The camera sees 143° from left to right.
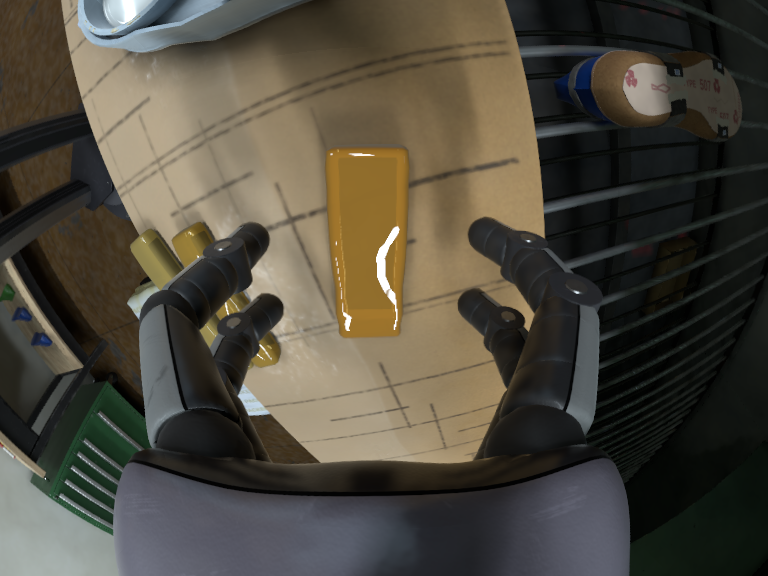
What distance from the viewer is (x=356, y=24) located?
105 mm

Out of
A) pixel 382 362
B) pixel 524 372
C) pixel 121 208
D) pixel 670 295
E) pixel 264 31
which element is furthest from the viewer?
pixel 121 208

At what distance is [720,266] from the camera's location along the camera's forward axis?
47.2 cm

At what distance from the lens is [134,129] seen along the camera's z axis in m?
0.119

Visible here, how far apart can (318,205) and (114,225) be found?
133.1 cm

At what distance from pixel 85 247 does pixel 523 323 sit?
167.7 cm

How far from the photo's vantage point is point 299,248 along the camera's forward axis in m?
0.169

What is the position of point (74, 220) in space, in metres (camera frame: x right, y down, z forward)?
(-1.406, -0.307, 0.859)

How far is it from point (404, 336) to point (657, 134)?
0.762 meters

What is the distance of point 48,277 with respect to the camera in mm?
998

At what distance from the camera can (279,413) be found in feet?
0.849

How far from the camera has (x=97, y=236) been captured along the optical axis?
3.014 feet

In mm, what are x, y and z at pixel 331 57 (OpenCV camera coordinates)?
(-25, -108, 114)

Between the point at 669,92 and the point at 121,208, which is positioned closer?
the point at 669,92

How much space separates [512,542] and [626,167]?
0.720m

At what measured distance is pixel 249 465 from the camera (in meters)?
0.036

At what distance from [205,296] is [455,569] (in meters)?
0.090

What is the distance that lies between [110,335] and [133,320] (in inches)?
12.22

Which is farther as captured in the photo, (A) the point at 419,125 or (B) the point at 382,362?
(B) the point at 382,362

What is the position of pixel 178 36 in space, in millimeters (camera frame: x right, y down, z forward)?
(-96, -117, 85)

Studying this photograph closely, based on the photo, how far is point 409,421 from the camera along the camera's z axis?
0.886ft

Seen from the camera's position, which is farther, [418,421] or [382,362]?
[418,421]

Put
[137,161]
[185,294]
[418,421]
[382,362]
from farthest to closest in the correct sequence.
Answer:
[418,421]
[382,362]
[137,161]
[185,294]
